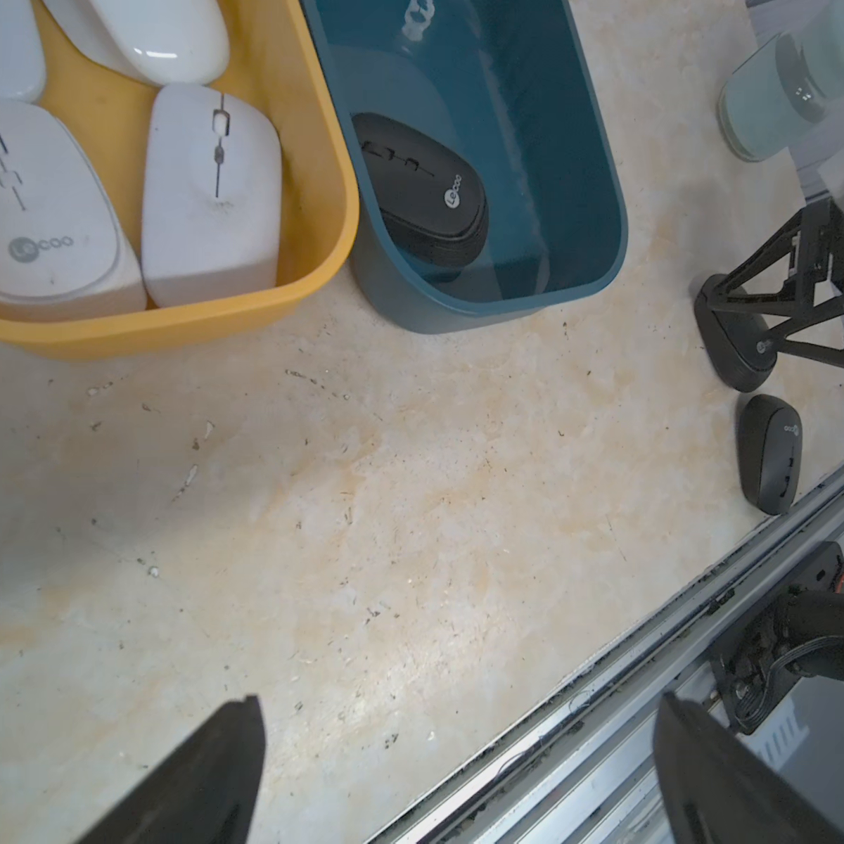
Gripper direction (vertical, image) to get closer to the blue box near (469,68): up.
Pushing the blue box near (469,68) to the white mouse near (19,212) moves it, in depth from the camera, closer
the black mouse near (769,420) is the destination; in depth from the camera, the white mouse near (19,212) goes farther
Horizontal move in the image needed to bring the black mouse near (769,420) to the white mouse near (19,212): left.
